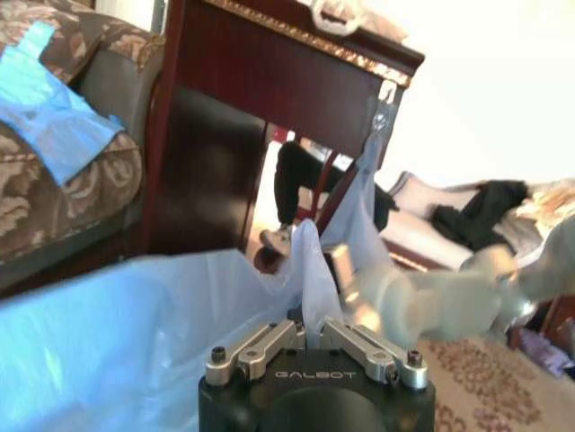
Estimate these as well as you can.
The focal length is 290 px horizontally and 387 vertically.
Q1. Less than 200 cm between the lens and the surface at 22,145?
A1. yes

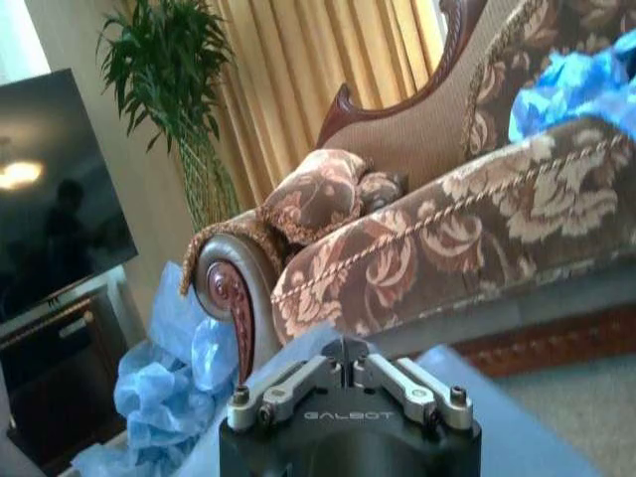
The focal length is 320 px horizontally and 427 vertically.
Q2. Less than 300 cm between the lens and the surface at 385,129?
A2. yes

